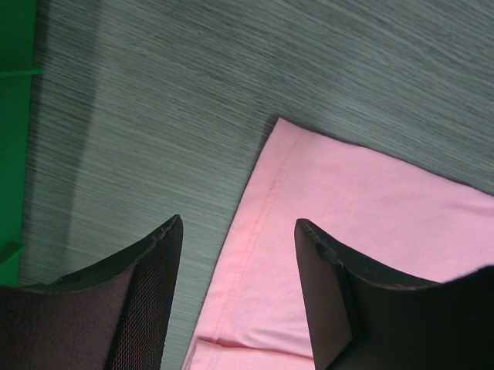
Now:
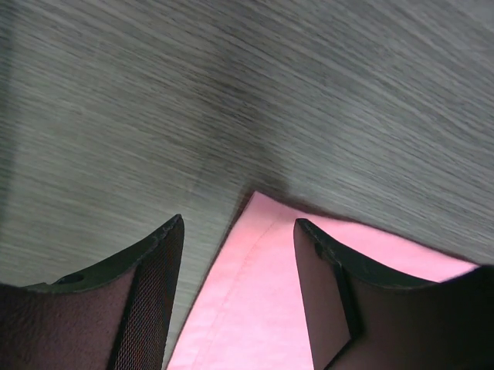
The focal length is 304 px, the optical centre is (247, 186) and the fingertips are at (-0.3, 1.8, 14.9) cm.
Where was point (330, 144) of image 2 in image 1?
[339, 76]
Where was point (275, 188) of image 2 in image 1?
[295, 117]
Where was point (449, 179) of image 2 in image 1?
[445, 106]
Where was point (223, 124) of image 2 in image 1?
[252, 61]
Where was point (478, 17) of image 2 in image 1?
out of view
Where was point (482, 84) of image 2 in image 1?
[464, 17]
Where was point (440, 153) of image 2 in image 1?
[434, 82]
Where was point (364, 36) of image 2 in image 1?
out of view
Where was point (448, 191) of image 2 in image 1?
[446, 118]
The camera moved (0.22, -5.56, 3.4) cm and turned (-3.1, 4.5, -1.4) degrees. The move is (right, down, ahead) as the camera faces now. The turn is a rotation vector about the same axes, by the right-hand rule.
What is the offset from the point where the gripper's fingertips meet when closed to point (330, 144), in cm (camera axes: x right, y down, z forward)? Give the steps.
Match in image 1: (339, 76)
Lens distortion: small
Without the rotation = (339, 76) rotated by (3.1, -4.5, 1.4) degrees = (318, 62)
Parallax in y = 62 - 144 = -82 px
Pixels from centre = 62 - 186 = -124 px
Depth = (focal length · move down - pixels from centre · move ahead) / parallax = (304 · (-5.56) - (-124) · 3.4) / (-82) = (-1690.24 - (-421.6)) / (-82) = -1268.64 / (-82) = 15.5 cm
Right of the camera = (x - centre x) · depth / focal length = (330 - 247) · 15.5 / 304 = 4.2 cm
Down from the camera = (y - centre y) · depth / focal length = (144 - 186) · 15.5 / 304 = -2.1 cm
Offset = (right, down, depth) - fingertips = (4.2, -2.1, 15.5) - (-0.3, 1.8, 14.9) = (4.5, -3.9, 0.6) cm
If I closed now, would that point be between the fingertips? no
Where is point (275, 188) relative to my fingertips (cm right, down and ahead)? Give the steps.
Match in image 1: (295, 117)
Lens distortion: small
Without the rotation = (295, 117) rotated by (3.1, -4.5, 1.4) degrees = (273, 101)
Parallax in y = 101 - 188 = -87 px
Pixels from centre = 101 - 186 = -85 px
Depth = (focal length · move down - pixels from centre · move ahead) / parallax = (304 · (-5.56) - (-85) · 3.4) / (-87) = (-1690.24 - (-289)) / (-87) = -1401.24 / (-87) = 16.1 cm
Right of the camera = (x - centre x) · depth / focal length = (275 - 247) · 16.1 / 304 = 1.5 cm
Down from the camera = (y - centre y) · depth / focal length = (188 - 186) · 16.1 / 304 = 0.1 cm
Offset = (right, down, depth) - fingertips = (1.5, 0.1, 16.1) - (-0.3, 1.8, 14.9) = (1.8, -1.7, 1.2) cm
If I closed now, would that point be between the fingertips? no
